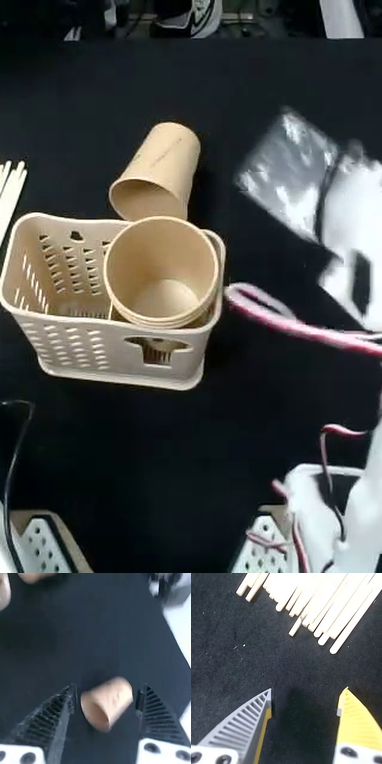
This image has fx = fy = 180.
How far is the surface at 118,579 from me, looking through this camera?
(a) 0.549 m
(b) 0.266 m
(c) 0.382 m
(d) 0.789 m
c
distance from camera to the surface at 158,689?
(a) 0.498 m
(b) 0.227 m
a
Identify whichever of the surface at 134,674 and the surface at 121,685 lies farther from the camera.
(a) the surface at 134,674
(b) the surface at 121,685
a
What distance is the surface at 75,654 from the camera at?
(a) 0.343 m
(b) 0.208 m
a
